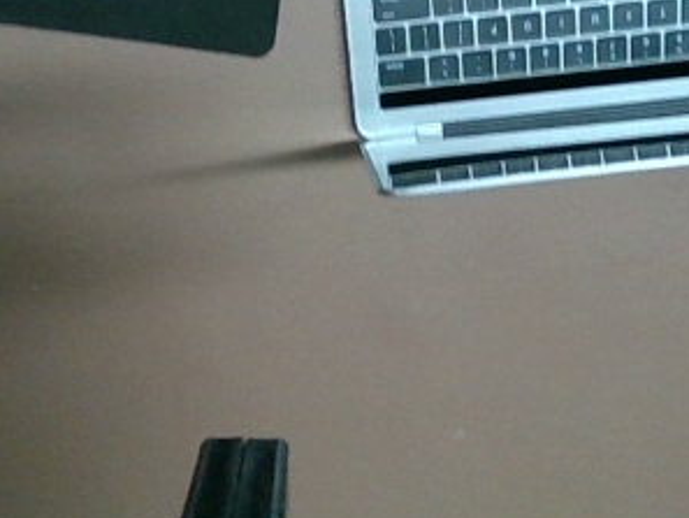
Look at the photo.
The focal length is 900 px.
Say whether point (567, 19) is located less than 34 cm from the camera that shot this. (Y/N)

N

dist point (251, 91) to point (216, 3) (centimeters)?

5.3

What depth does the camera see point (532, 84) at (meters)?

0.501

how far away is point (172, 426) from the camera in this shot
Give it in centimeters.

57.8

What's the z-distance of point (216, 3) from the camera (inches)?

18.9

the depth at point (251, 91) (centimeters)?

50.0

